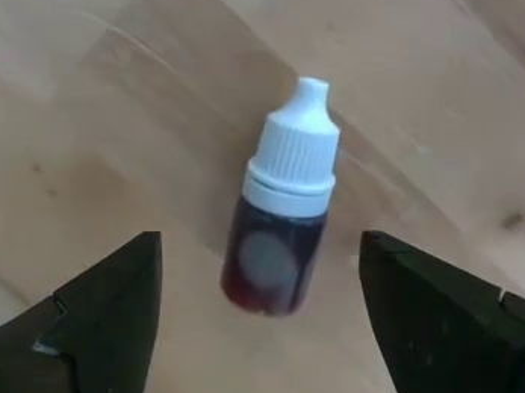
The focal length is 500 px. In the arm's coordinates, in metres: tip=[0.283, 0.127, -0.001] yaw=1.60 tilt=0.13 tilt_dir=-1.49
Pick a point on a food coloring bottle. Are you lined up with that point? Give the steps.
Food coloring bottle: at (276, 228)
Going straight down, the gripper lands at: (271, 256)
Gap right in the picture ≈ 0.000 m
Gap up in the picture ≈ 0.011 m
Picture right, in the arm's axes = (cos(yaw), sin(yaw)) = (cos(1.60), sin(1.60)) = (-0.029, 1.000)
Picture up, in the arm's axes = (-sin(yaw), cos(yaw)) = (-1.000, -0.029)
Move = gap right · picture right + gap up · picture up = 0.000 · (-0.029, 1.000) + 0.011 · (-1.000, -0.029) = (-0.011, 0.000) m
Goal = tip + move = (0.283, 0.127) + (-0.011, 0.000) = (0.272, 0.127) m
Distance to move = √((-0.011)² + 0.000²) = 0.011 m
Lined up (within 0.02 m)? 0.011 < 0.02, so yes
